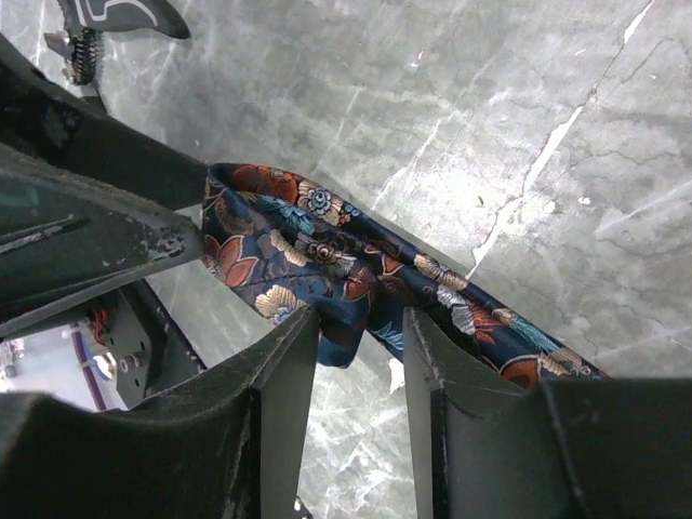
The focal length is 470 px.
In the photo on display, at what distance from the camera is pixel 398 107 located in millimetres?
146

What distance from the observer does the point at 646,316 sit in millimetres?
108

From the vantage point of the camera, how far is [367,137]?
0.158m

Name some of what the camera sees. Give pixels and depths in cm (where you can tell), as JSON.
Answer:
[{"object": "little", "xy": [360, 331], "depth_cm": 14.6}, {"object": "tie", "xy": [345, 264]}]

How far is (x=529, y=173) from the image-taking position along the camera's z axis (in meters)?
0.121

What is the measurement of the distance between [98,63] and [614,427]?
337 mm

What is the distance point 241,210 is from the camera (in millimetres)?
164

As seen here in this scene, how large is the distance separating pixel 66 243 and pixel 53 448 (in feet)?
0.441

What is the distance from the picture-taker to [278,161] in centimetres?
19.3

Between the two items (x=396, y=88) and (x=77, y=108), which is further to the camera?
(x=77, y=108)

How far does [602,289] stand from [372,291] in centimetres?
6.5

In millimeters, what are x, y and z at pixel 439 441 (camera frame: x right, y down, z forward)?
(12, 23, 59)

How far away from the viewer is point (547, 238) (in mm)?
121

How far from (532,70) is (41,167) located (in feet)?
0.458

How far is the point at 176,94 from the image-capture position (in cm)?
23.7

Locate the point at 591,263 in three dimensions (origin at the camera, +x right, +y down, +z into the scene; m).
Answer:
(0.062, 0.001, 0.115)

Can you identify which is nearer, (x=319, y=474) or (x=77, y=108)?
(x=77, y=108)
